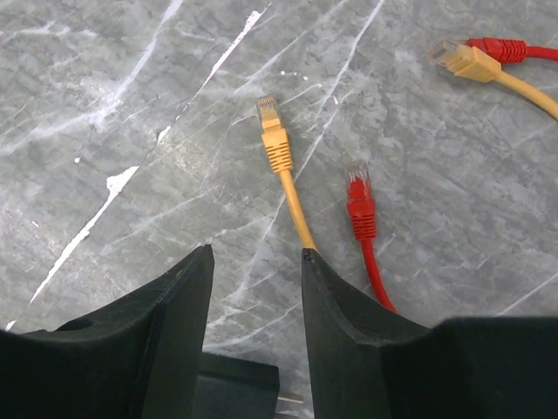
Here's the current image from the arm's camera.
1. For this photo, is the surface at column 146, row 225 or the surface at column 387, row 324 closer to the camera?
surface at column 387, row 324
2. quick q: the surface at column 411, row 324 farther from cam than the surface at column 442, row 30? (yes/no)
No.
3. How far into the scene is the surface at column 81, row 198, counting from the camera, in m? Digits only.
0.213
